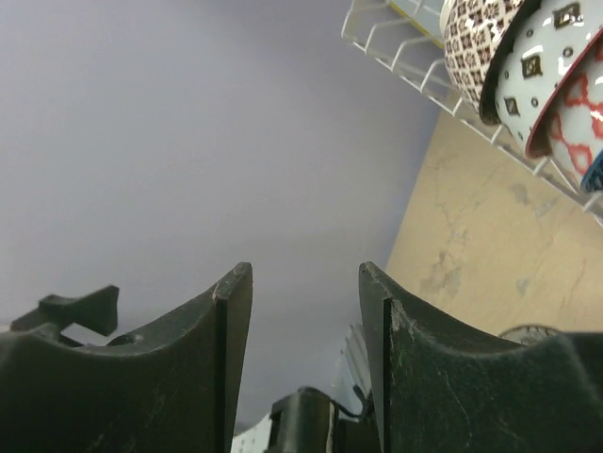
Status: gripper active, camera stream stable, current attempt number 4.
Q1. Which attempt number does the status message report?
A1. The status message reports attempt number 4.

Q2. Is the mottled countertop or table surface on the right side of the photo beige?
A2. Yes, the mottled surface on the right is beige.

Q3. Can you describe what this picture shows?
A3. A gripper's two dark jaws reach over a grey surface beside a beige mottled one, with patterned bowls standing in a white wire rack at the upper right.

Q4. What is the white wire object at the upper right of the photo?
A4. It is a wire dish rack.

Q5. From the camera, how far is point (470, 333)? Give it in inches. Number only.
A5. 3.0

